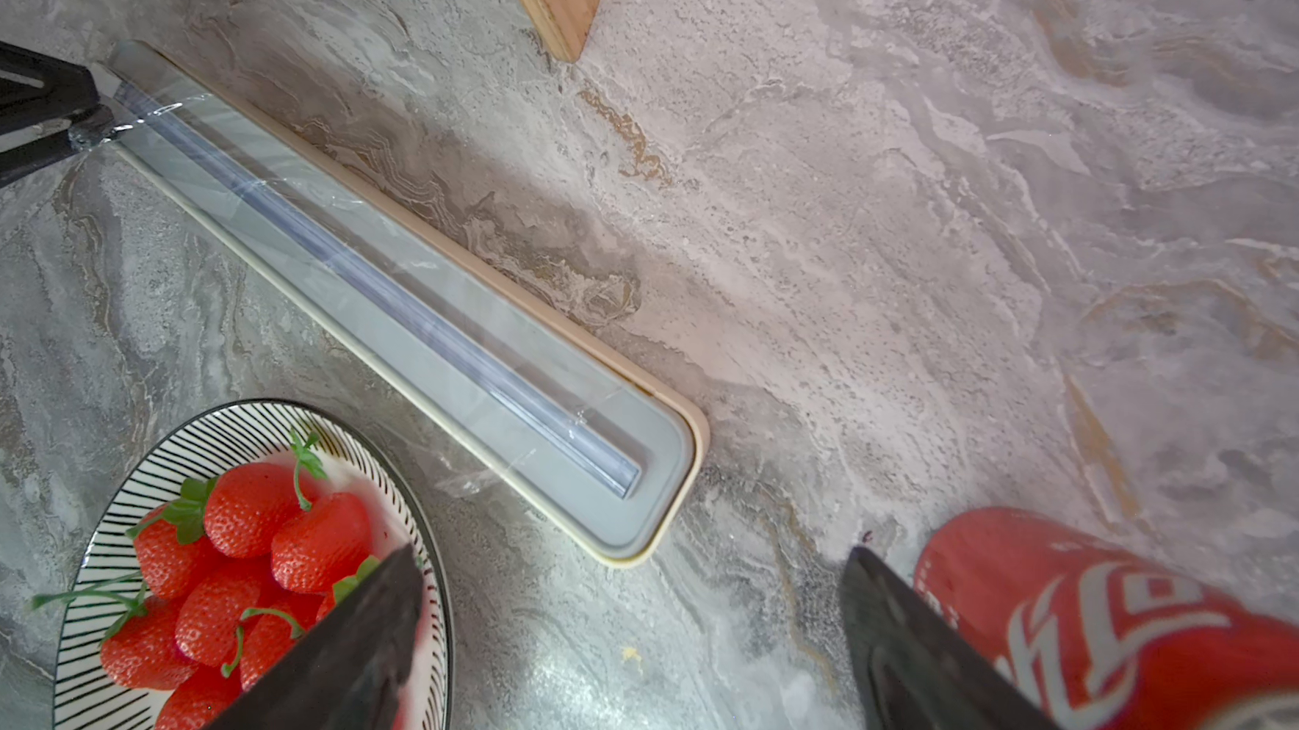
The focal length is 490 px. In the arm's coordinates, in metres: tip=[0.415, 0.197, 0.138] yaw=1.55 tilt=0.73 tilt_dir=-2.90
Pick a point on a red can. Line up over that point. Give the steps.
Red can: pixel (1129, 648)
Going straight down, the gripper lands at: (671, 518)
Error right in the picture ~ 0.092 m
Error up in the picture ~ -0.011 m
Picture right, in the arm's axes = (cos(yaw), sin(yaw)) = (cos(1.55), sin(1.55)) = (0.021, 1.000)
Picture up, in the arm's axes = (-sin(yaw), cos(yaw)) = (-1.000, 0.021)
Move = error right * picture right + error up * picture up = 0.092 * (0.021, 1.000) + (-0.011) * (-1.000, 0.021) = (0.013, 0.092) m
New position = tip + move = (0.415, 0.197) + (0.013, 0.092) = (0.428, 0.289) m
Length of the move = sqrt(0.013**2 + 0.092**2) = 0.093 m
Already lined up (within 0.02 m)? 0.093 >= 0.02, so no
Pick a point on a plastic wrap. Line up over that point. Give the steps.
Plastic wrap: pixel (595, 449)
Going straight down, the gripper lands at: (671, 518)
Error right in the picture ~ -0.024 m
Error up in the picture ~ 0.018 m
Picture right, in the arm's axes = (cos(yaw), sin(yaw)) = (cos(1.55), sin(1.55)) = (0.021, 1.000)
Picture up, in the arm's axes = (-sin(yaw), cos(yaw)) = (-1.000, 0.021)
Move = error right * picture right + error up * picture up = -0.024 * (0.021, 1.000) + 0.018 * (-1.000, 0.021) = (-0.019, -0.024) m
New position = tip + move = (0.415, 0.197) + (-0.019, -0.024) = (0.396, 0.173) m
Length of the move = sqrt((-0.019)**2 + (-0.024)**2) = 0.031 m
Already lined up (within 0.02 m)? 0.031 >= 0.02, so no
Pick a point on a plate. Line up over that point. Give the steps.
Plate: pixel (233, 435)
Going straight down, the gripper lands at: (671, 518)
Error right in the picture ~ -0.216 m
Error up in the picture ~ 0.020 m
Picture right, in the arm's axes = (cos(yaw), sin(yaw)) = (cos(1.55), sin(1.55)) = (0.021, 1.000)
Picture up, in the arm's axes = (-sin(yaw), cos(yaw)) = (-1.000, 0.021)
Move = error right * picture right + error up * picture up = -0.216 * (0.021, 1.000) + 0.020 * (-1.000, 0.021) = (-0.025, -0.216) m
New position = tip + move = (0.415, 0.197) + (-0.025, -0.216) = (0.390, -0.019) m
Length of the move = sqrt((-0.025)**2 + (-0.216)**2) = 0.217 m
Already lined up (within 0.02 m)? 0.217 >= 0.02, so no
